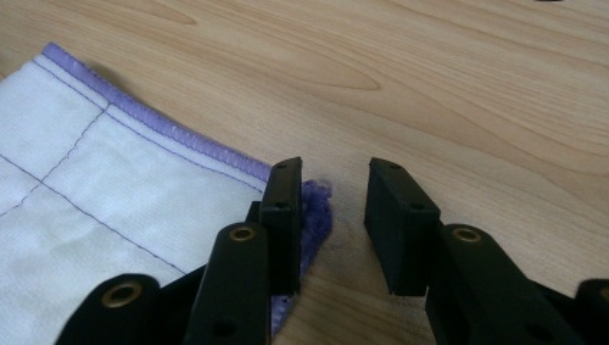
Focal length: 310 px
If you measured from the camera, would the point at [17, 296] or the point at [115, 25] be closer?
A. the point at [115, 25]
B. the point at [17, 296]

B

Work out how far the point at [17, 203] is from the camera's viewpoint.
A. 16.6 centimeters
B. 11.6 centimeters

B

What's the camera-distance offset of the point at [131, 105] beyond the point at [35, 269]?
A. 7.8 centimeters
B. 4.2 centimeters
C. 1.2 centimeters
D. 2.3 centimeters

D

